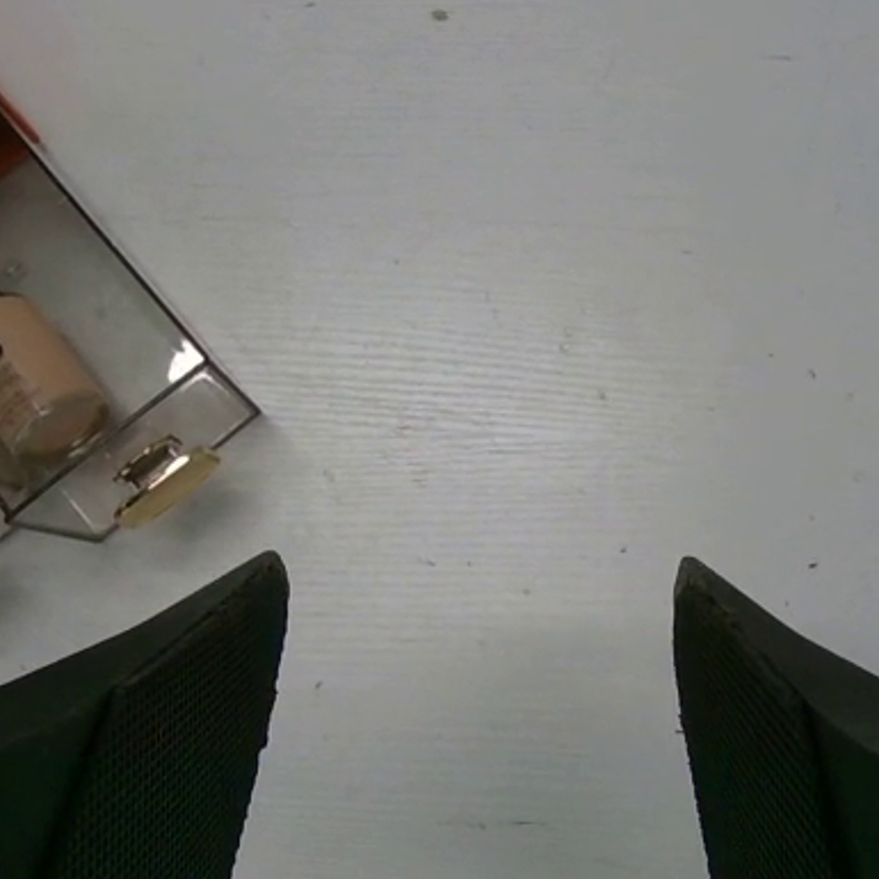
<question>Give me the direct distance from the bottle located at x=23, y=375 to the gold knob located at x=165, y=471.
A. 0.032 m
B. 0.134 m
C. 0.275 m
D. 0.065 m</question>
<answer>D</answer>
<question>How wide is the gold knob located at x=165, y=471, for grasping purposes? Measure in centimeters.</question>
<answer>2.0 cm</answer>
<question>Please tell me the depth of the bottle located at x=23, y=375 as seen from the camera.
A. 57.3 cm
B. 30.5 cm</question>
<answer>B</answer>
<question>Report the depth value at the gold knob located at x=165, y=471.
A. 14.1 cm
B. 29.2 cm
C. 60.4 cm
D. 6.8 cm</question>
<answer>B</answer>
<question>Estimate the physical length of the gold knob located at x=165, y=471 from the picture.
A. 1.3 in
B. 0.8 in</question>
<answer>A</answer>
